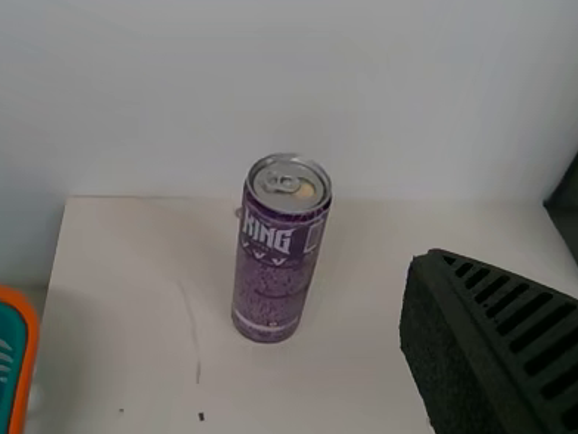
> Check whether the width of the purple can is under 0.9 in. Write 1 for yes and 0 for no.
0
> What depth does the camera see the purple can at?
approx. 14.3 in
